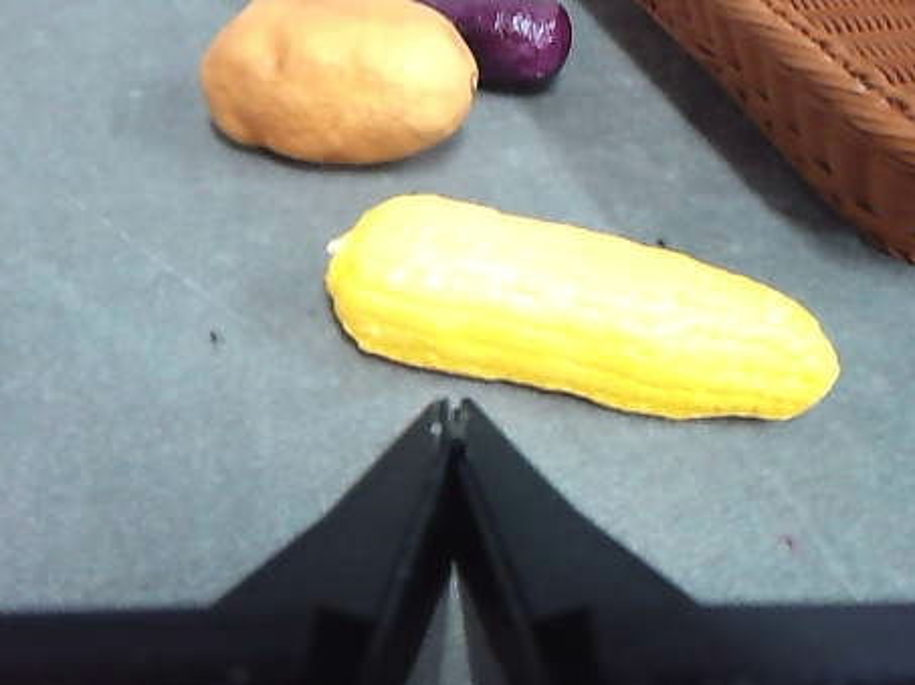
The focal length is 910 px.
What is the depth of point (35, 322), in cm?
25.8
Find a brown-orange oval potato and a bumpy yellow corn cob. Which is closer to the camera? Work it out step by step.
Brown-orange oval potato: pixel (340, 71), depth ≈ 28.8 cm
Bumpy yellow corn cob: pixel (443, 283), depth ≈ 22.9 cm
Compare the depths: 22.9 < 28.8
Closer: bumpy yellow corn cob
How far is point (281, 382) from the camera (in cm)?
24.7
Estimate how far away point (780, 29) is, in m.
0.293
